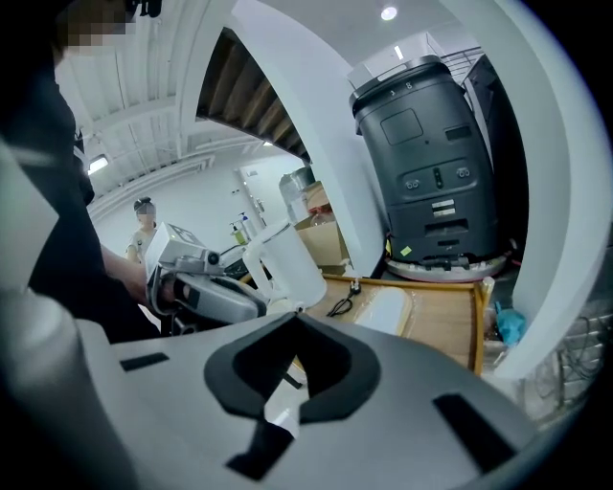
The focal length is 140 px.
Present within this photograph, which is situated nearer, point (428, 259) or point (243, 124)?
point (428, 259)

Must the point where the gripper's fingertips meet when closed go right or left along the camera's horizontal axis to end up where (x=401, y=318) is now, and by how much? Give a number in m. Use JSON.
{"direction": "right", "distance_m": 0.202}

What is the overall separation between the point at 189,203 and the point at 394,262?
3.351 m

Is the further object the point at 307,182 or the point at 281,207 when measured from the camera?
the point at 281,207

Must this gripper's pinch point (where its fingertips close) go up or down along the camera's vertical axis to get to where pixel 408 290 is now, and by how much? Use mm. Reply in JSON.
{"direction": "down", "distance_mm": 57}

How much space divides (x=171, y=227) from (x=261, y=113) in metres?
2.363

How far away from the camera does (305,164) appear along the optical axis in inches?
111.48

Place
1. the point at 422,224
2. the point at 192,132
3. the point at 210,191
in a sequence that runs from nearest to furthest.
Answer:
1. the point at 422,224
2. the point at 192,132
3. the point at 210,191

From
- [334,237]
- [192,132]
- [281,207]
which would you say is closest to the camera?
[334,237]

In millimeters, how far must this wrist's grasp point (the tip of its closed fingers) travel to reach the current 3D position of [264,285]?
267

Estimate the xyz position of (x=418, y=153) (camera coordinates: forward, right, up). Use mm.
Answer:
(441, 481, 374)

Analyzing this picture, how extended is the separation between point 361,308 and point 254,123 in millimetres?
2636

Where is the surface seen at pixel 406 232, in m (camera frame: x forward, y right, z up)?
(0.636, 0.533, 0.063)

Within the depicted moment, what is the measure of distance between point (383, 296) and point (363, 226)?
552mm

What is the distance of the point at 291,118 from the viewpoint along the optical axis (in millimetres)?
607

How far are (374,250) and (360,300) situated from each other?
23.84 inches

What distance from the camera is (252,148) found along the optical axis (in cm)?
308.9

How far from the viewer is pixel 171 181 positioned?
2.195m

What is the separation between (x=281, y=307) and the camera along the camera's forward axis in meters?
0.367

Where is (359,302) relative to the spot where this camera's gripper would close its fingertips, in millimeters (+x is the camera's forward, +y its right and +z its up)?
(243, 161, -100)

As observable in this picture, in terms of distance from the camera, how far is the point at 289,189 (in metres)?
1.913

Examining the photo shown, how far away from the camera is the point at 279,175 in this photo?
11.899 ft

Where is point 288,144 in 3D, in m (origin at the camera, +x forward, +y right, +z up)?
(2.212, -0.209, 1.743)

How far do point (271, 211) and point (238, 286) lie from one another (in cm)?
343.3

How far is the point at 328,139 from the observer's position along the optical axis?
638 millimetres

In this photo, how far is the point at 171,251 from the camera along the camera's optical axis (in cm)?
14.6

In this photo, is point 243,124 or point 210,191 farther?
point 210,191
